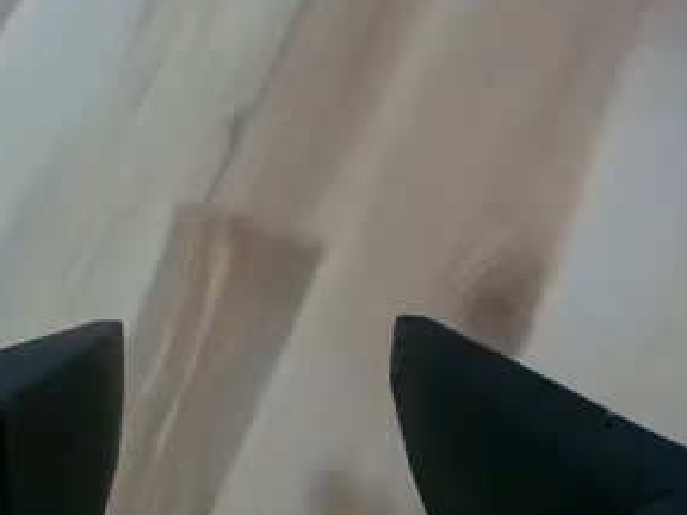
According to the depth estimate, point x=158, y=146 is 0.20 meters from the camera.
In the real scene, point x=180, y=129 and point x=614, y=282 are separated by 0.11 meters, point to point.
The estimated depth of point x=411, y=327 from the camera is 0.11 meters.
